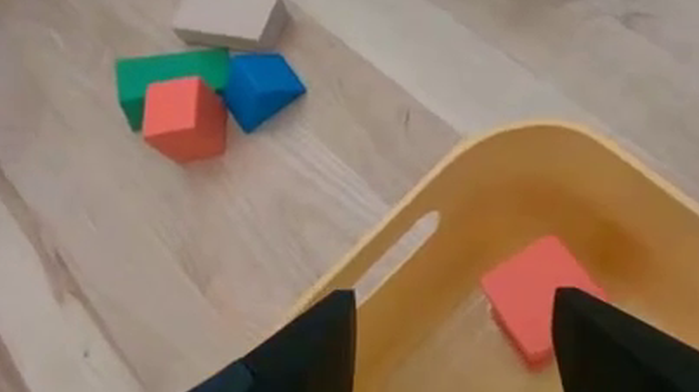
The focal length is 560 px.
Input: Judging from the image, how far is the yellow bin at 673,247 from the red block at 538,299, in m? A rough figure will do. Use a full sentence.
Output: The red block at 538,299 lies at a distance from the yellow bin at 673,247 of about 0.04 m.
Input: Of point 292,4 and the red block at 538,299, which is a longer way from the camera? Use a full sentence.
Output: Of point 292,4 and the red block at 538,299, the more remote from the camera is point 292,4.
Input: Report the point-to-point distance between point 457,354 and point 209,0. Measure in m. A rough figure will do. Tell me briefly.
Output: Going straight from point 457,354 to point 209,0 covers 0.24 m.
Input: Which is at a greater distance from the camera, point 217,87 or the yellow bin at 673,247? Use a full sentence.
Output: Ranking point 217,87 and the yellow bin at 673,247 by depth, the farther comes out as point 217,87.
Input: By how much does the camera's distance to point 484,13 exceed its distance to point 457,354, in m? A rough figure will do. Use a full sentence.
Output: Along the viewing axis, point 484,13 lies beyond point 457,354 by 0.06 m.
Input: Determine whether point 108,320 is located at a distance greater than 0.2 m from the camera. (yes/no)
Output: yes
